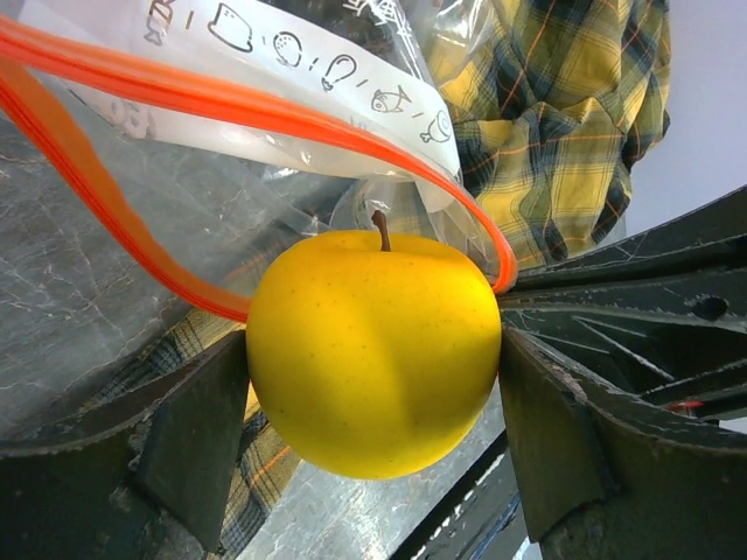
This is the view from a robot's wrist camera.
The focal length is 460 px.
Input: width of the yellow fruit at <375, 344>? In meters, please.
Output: 0.07 m
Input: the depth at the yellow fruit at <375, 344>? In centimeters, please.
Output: 11 cm
